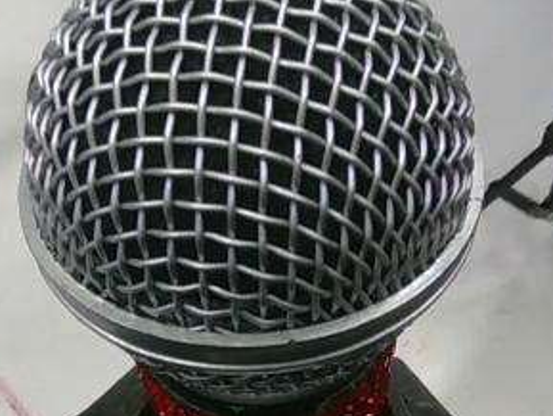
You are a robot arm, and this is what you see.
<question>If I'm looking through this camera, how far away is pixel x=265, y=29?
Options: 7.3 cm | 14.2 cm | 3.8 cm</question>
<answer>7.3 cm</answer>
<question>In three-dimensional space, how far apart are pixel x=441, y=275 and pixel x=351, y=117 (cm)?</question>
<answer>2.1 cm</answer>
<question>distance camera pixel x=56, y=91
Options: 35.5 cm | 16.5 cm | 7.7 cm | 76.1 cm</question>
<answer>7.7 cm</answer>
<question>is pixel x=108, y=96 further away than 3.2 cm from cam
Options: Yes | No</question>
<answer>Yes</answer>
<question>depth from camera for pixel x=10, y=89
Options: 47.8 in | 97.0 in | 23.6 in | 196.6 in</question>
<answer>23.6 in</answer>
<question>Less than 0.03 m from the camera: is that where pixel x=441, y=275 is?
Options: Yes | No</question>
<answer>No</answer>
